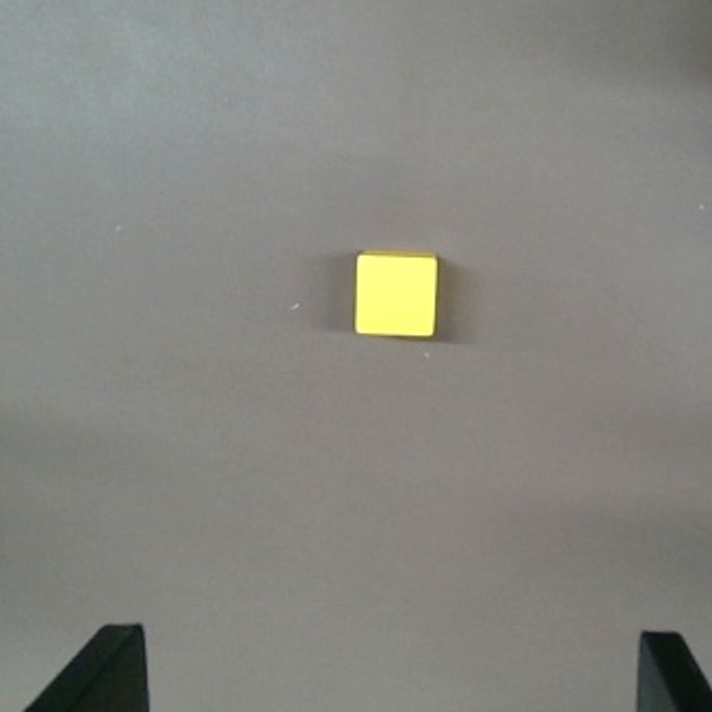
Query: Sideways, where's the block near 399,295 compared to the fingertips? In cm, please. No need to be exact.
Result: Left by 2 centimeters.
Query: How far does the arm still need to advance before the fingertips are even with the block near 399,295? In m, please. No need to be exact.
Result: 0.37 meters.
